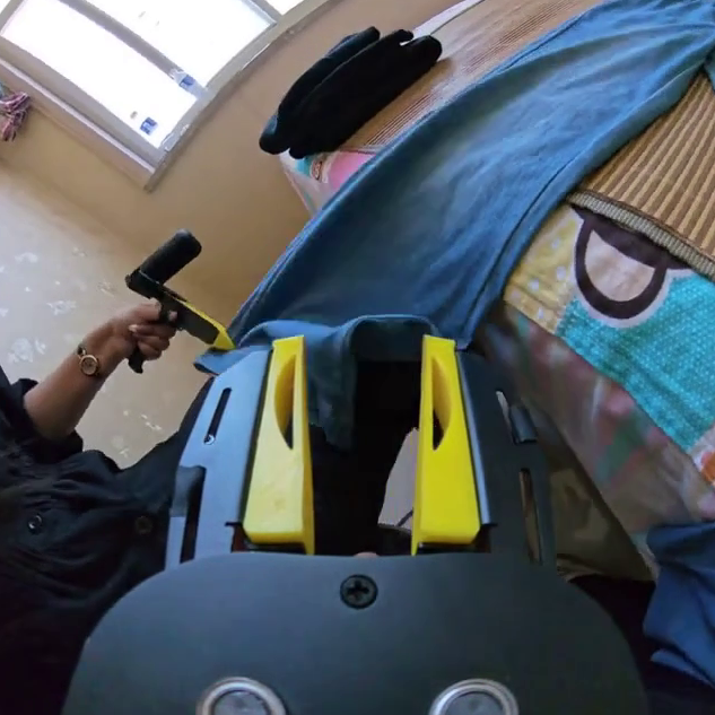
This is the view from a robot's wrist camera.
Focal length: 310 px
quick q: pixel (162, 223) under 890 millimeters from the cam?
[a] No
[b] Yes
[a] No
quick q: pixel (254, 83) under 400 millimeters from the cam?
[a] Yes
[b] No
[b] No
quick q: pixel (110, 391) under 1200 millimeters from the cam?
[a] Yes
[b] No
[a] Yes
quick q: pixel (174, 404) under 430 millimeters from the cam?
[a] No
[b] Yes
[a] No
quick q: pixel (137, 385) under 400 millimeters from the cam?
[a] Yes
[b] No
[b] No
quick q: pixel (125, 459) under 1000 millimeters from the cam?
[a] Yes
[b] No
[a] Yes
